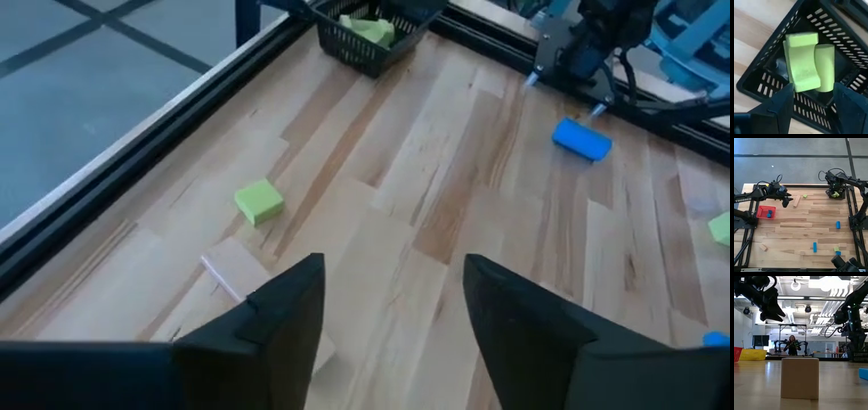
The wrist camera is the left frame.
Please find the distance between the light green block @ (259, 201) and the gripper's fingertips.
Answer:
The fingertips are 23.3 centimeters from the light green block @ (259, 201).
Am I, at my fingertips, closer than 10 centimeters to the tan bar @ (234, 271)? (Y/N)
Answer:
N
